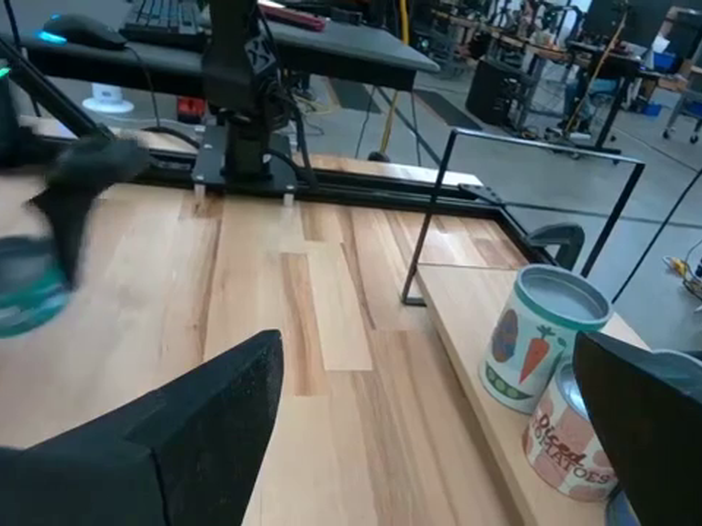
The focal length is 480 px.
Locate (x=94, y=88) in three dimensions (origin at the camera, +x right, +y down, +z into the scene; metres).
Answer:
(-0.455, -0.311, 0.883)

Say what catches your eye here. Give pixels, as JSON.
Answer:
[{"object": "can", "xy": [0, 294]}]

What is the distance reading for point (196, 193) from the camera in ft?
1.961

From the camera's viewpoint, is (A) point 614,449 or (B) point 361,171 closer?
(A) point 614,449

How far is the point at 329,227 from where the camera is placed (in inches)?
23.34

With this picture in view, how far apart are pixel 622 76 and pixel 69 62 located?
3773 mm

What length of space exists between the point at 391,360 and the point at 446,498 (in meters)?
0.129

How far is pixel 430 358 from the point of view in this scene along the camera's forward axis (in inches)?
16.51

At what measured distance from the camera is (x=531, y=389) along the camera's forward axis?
305 mm

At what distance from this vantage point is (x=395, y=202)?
66.8 centimetres

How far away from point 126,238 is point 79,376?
0.187 m

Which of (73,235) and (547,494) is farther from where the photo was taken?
(73,235)

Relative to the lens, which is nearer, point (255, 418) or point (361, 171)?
point (255, 418)

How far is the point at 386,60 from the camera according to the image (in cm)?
94.6

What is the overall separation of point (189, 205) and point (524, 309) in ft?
1.394

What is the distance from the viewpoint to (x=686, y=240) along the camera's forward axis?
292.3cm

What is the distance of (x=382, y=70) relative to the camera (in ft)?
3.145

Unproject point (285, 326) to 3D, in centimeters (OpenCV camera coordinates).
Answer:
(-5.6, 5.6, 42.5)
